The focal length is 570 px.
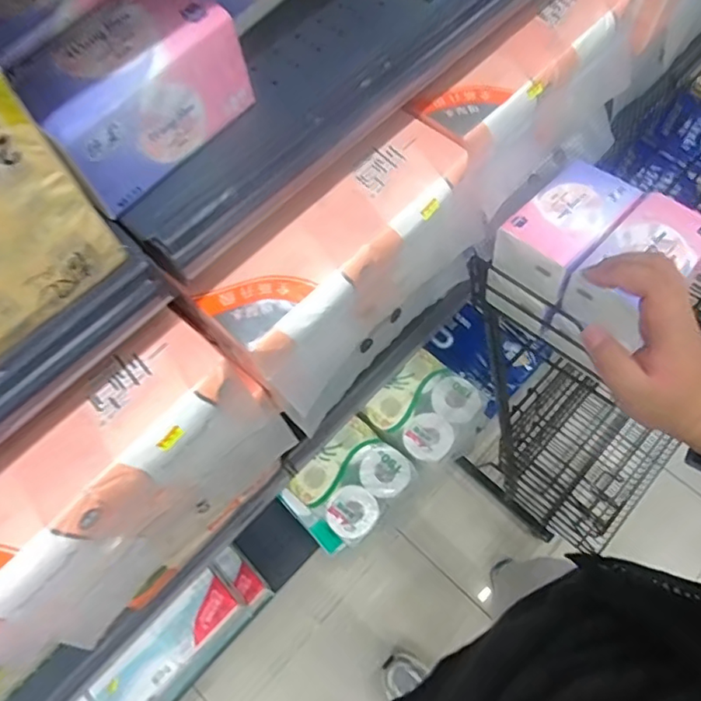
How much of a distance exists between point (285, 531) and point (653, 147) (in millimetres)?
1358

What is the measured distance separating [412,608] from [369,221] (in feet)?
3.853

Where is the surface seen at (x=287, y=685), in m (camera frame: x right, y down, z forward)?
(-0.148, 0.793, 1.346)

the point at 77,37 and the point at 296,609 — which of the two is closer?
the point at 77,37

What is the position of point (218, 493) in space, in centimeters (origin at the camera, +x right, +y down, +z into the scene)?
(-13.7, 14.9, 59.1)

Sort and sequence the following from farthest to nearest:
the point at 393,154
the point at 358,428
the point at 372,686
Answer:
the point at 372,686 → the point at 358,428 → the point at 393,154

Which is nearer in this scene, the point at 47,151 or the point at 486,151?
the point at 47,151

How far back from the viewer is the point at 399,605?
140.4 centimetres

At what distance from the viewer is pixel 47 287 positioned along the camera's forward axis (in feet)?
1.143

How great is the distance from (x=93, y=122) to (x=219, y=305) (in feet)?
0.573

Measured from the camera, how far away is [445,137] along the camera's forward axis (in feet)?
1.786

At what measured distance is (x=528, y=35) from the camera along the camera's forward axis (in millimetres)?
600

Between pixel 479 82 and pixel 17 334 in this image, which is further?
pixel 479 82

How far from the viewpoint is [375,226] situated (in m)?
0.510

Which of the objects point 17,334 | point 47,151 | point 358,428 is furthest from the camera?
point 358,428

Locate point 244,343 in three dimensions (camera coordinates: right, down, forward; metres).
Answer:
(-0.087, -0.005, 0.467)

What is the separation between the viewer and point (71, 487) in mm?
417

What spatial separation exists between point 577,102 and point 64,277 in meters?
0.585

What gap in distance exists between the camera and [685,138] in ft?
4.935

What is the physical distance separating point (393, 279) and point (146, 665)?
94.4 cm

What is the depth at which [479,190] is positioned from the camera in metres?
0.583

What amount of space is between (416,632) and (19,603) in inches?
45.51

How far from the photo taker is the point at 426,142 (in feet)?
1.787
